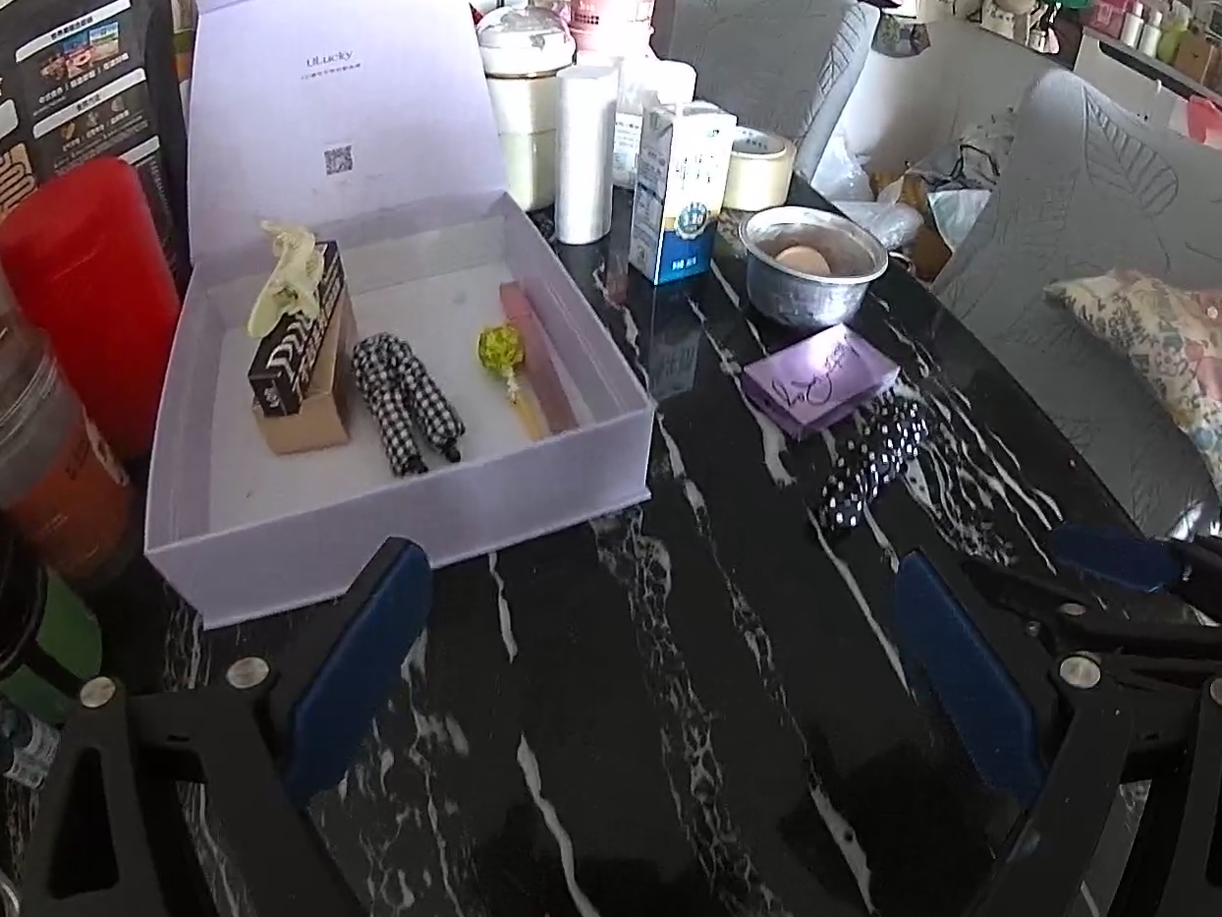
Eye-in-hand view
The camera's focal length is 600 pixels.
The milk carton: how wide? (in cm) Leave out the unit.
5.9
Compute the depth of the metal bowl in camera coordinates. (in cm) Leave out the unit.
36.1
